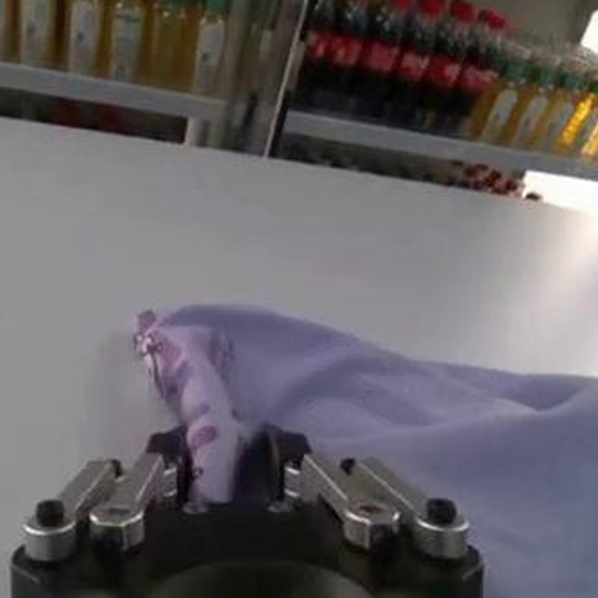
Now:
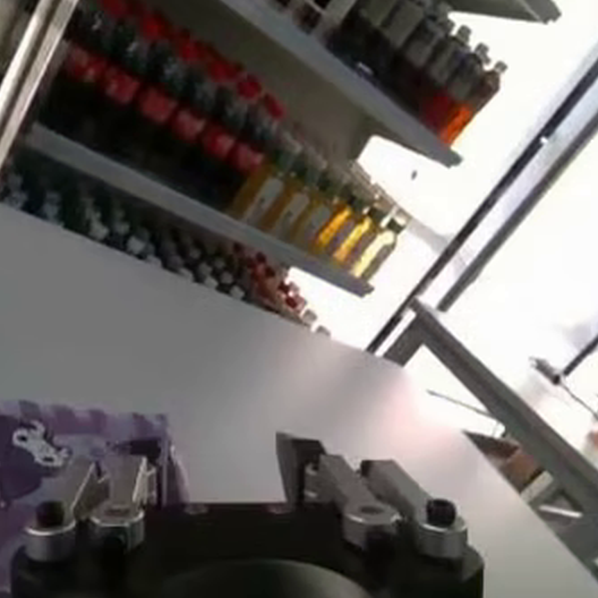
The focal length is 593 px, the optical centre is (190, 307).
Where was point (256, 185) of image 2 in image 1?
[489, 103]
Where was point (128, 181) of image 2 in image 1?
[366, 135]
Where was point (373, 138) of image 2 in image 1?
[596, 14]
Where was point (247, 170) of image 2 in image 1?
[478, 91]
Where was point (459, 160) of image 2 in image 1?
out of view
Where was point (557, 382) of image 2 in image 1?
out of view
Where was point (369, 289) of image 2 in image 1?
out of view
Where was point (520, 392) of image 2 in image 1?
out of view
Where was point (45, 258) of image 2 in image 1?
[408, 206]
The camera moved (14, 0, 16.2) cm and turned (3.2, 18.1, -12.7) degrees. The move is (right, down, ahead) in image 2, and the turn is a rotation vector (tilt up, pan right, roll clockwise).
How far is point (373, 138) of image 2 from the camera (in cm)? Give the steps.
Match in image 1: (596, 14)
Lens distortion: too large to triangulate
Depth: about 156.1 cm
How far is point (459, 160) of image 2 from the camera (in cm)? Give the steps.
Match in image 1: out of view, so can't triangulate
Depth: about 131.3 cm
